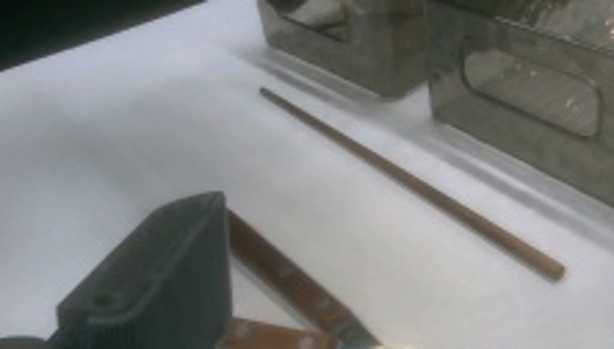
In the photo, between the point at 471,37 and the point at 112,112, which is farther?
the point at 112,112

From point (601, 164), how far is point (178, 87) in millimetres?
304

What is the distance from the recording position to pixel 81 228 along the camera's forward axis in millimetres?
335

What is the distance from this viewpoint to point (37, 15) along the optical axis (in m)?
1.177

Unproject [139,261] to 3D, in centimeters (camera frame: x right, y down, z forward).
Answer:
(-2.1, 1.1, 7.9)

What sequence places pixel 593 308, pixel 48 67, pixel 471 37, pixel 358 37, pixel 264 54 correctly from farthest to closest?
pixel 48 67, pixel 264 54, pixel 358 37, pixel 471 37, pixel 593 308

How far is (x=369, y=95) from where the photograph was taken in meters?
0.392

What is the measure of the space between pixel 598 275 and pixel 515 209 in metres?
0.054

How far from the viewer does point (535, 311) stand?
9.00 inches

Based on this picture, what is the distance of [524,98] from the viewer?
31.3 cm

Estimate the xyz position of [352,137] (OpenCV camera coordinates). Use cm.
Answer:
(2.8, -2.2, 35.6)

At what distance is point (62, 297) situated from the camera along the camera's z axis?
0.294 m

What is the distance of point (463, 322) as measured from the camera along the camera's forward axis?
23.2 cm

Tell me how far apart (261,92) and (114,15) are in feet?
2.916

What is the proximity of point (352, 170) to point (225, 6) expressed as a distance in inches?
11.83

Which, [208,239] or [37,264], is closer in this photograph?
[208,239]

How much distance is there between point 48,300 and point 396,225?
16.7 centimetres

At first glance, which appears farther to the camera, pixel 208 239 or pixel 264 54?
pixel 264 54

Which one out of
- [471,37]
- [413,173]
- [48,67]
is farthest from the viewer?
[48,67]

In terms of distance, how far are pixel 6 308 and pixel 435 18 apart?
0.252m

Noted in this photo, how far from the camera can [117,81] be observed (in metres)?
0.476

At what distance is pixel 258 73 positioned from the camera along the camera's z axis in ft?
1.466

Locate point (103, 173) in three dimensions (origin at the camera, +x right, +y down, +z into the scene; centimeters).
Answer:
(-12.1, -0.1, 37.6)
